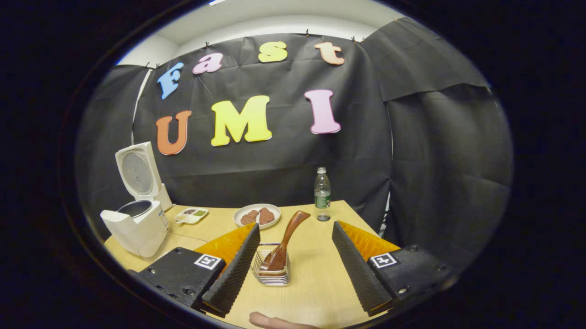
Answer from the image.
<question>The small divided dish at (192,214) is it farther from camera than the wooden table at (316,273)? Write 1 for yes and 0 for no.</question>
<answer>1</answer>
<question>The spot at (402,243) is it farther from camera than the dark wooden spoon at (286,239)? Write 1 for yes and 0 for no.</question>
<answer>1</answer>
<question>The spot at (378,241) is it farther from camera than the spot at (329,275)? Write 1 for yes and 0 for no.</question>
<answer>0</answer>
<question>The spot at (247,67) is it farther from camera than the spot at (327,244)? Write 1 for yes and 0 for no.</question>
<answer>1</answer>
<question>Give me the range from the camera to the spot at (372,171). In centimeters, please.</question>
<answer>The camera's distance to the spot at (372,171) comes out to 83.7 cm.</answer>
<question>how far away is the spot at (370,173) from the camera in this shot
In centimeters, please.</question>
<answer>The estimated depth of the spot at (370,173) from the camera is 84.0 cm.</answer>
